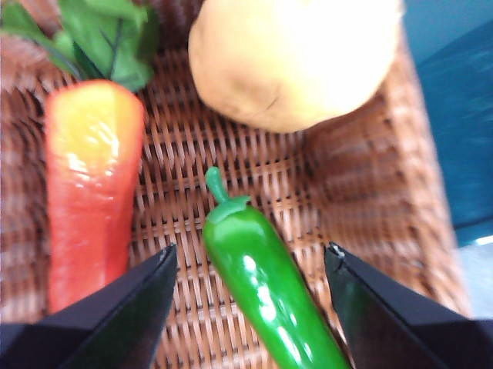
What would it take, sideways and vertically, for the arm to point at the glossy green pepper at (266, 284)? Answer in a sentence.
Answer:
Getting the TCP in line with the glossy green pepper at (266, 284) takes 0.005m right and 0.021m down.
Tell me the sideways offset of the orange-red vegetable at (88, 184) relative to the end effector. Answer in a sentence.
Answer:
Centering the tool tip on the orange-red vegetable at (88, 184) calls for a sideways translation of 0.067m left.
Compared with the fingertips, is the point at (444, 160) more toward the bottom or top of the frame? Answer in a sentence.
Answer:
The point at (444, 160) is closer to the top edge than the fingertips.
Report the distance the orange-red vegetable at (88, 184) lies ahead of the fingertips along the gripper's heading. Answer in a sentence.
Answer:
The forward distance from the fingertips along the gripper's axis to the orange-red vegetable at (88, 184) is 0.028m.
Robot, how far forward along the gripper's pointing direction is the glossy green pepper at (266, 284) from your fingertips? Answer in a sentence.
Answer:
The approach depth from the fingertips to the glossy green pepper at (266, 284) is about 0.020m.
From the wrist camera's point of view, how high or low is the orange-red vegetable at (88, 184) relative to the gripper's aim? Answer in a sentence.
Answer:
In the end effector's frame, the orange-red vegetable at (88, 184)'s up/down displacement from the approach line is 0.021m up.
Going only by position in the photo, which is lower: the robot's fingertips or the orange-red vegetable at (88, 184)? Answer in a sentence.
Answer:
The robot's fingertips are lower in the photo.
